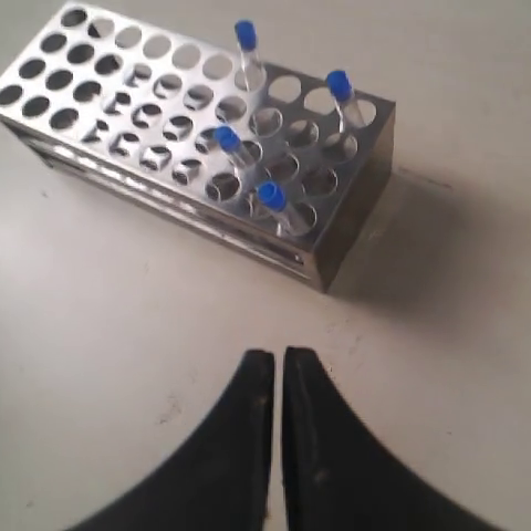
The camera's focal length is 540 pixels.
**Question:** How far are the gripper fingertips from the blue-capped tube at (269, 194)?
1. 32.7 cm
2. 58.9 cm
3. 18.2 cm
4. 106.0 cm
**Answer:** 3

